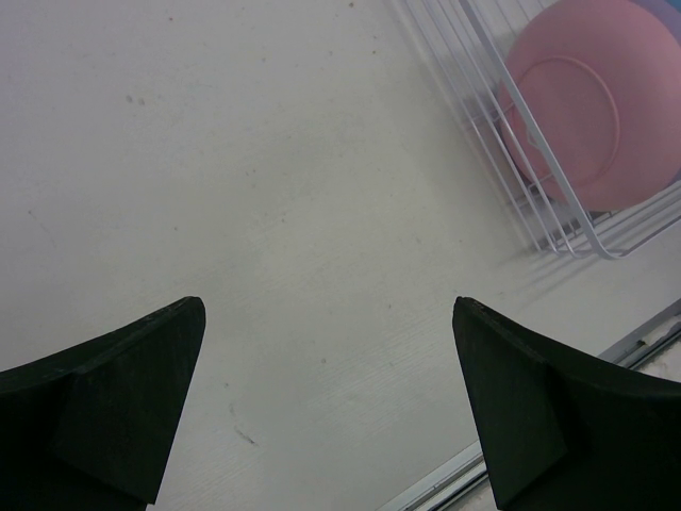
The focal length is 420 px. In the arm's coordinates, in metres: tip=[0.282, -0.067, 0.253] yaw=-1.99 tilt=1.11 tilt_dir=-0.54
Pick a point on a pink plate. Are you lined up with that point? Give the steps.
Pink plate: pixel (594, 64)
Going straight down, the gripper lands at: (279, 334)
Gap right in the image ≈ 0.229 m
Gap up in the image ≈ 0.203 m
Image right, in the arm's axes = (cos(yaw), sin(yaw)) = (cos(-1.99), sin(-1.99)) = (-0.407, -0.913)
Image up, in the arm's axes = (-sin(yaw), cos(yaw)) = (0.913, -0.407)
Move = gap right * image right + gap up * image up = 0.229 * (-0.407, -0.913) + 0.203 * (0.913, -0.407) = (0.092, -0.292) m
Goal = tip + move = (0.282, -0.067) + (0.092, -0.292) = (0.374, -0.359) m
Length of the move = sqrt(0.092^2 + (-0.292)^2) = 0.306 m
Lined up (within 0.02 m)? 0.306 >= 0.02, so no
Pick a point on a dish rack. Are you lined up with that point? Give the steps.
Dish rack: pixel (568, 229)
Going straight down, the gripper lands at: (279, 334)
Gap right in the image ≈ 0.332 m
Gap up in the image ≈ 0.120 m
Image right, in the arm's axes = (cos(yaw), sin(yaw)) = (cos(-1.99), sin(-1.99)) = (-0.407, -0.913)
Image up, in the arm's axes = (-sin(yaw), cos(yaw)) = (0.913, -0.407)
Move = gap right * image right + gap up * image up = 0.332 * (-0.407, -0.913) + 0.120 * (0.913, -0.407) = (-0.026, -0.352) m
Goal = tip + move = (0.282, -0.067) + (-0.026, -0.352) = (0.256, -0.419) m
Length of the move = sqrt((-0.026)^2 + (-0.352)^2) = 0.353 m
Lined up (within 0.02 m)? 0.353 >= 0.02, so no
